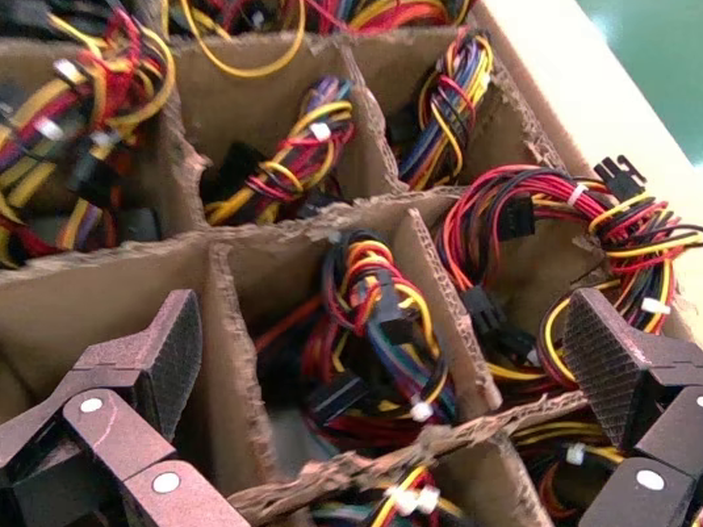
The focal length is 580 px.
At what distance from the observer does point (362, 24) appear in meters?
0.290

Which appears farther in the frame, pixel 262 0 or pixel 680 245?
pixel 262 0

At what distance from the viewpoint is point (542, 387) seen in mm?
235

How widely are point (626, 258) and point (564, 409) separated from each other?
0.209 ft

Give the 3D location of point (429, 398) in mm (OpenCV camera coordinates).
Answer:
(25, 44, 186)

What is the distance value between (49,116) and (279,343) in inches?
4.98

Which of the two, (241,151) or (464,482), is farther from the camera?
(241,151)

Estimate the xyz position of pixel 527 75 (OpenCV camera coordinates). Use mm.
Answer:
(84, -90, 278)

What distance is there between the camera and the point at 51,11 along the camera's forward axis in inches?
8.86

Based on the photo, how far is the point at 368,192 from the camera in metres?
0.253

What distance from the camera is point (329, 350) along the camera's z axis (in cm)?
23.7

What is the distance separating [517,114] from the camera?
0.906ft

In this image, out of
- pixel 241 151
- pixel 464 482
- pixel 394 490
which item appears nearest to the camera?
pixel 394 490

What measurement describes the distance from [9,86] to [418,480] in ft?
0.641

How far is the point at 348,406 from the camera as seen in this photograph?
22.6 centimetres

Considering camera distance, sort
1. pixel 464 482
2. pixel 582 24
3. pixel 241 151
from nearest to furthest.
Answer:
1. pixel 464 482
2. pixel 241 151
3. pixel 582 24

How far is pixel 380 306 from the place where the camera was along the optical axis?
0.189 metres

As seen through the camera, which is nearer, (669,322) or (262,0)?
(669,322)

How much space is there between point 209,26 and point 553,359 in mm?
212

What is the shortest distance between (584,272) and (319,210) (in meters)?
0.116

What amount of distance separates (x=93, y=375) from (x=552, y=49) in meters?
0.333

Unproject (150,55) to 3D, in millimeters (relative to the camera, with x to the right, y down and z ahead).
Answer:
(-74, -76, 209)

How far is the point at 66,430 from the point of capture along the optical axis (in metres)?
0.098
